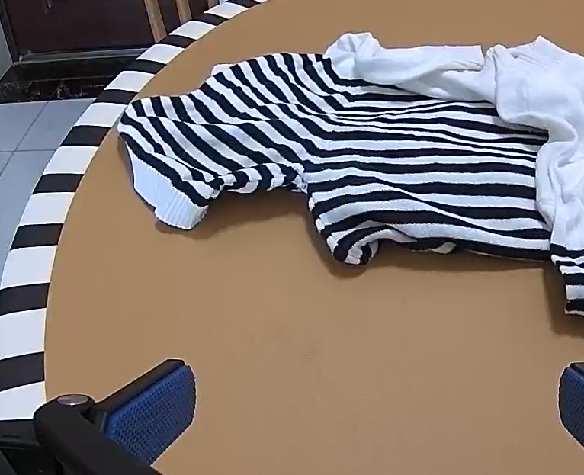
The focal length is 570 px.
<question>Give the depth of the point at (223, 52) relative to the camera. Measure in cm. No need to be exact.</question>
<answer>44</answer>
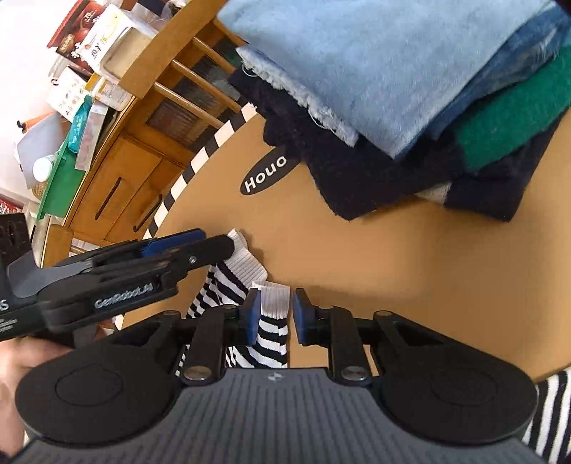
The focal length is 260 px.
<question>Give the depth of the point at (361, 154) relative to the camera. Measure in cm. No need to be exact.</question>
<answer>12</answer>
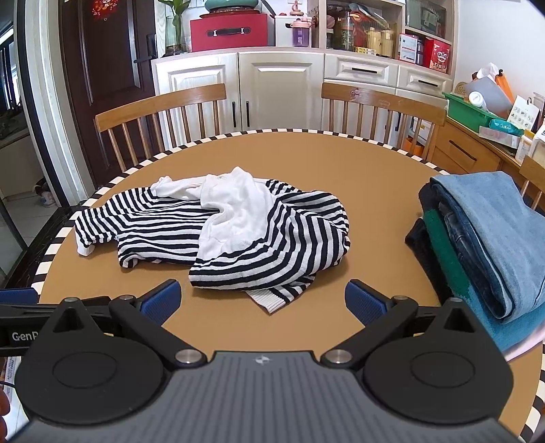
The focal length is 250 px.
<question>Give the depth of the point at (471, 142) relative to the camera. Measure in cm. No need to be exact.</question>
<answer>70</answer>
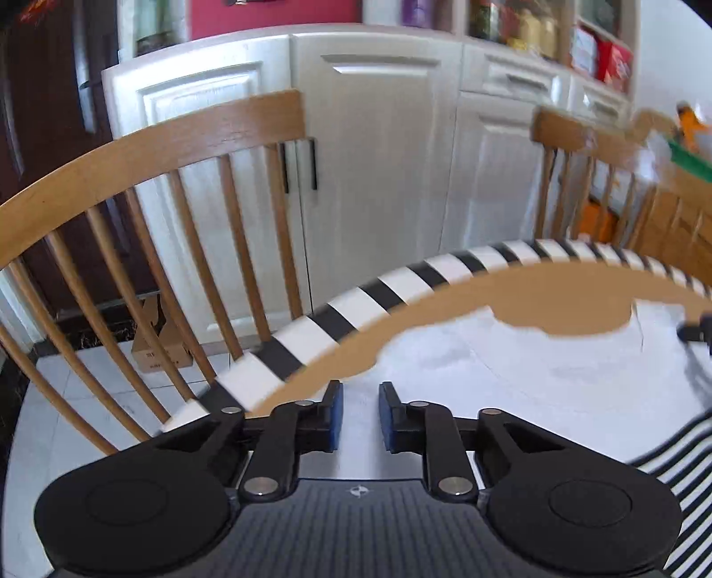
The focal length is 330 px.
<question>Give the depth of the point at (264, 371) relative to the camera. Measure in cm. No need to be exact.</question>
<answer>18</answer>
